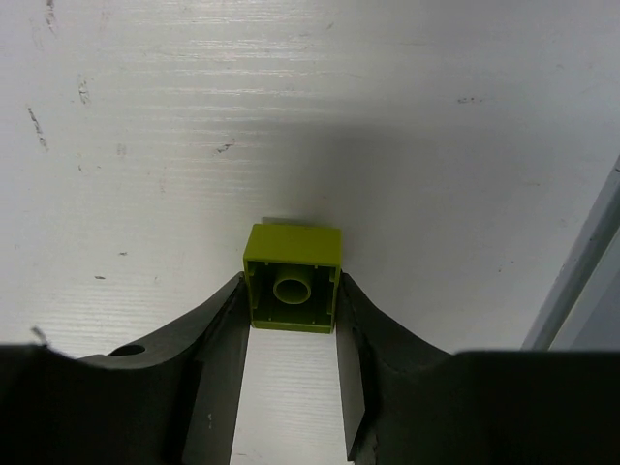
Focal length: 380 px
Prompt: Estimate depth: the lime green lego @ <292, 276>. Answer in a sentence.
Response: The lime green lego @ <292, 276> lies at roughly 125mm from the camera.

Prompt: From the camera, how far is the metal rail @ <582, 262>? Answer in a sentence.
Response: In camera coordinates, the metal rail @ <582, 262> has a depth of 142mm.

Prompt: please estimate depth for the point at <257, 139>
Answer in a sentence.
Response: The range from the camera to the point at <257, 139> is 123mm.

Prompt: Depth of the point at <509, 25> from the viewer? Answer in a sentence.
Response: The point at <509, 25> lies at roughly 97mm from the camera.

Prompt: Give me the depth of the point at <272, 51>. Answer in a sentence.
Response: The camera sees the point at <272, 51> at a depth of 106mm.

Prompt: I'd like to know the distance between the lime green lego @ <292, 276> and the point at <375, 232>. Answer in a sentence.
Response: The distance of the lime green lego @ <292, 276> from the point at <375, 232> is about 37mm.

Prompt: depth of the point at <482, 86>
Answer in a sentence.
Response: The z-distance from the camera to the point at <482, 86> is 107mm.

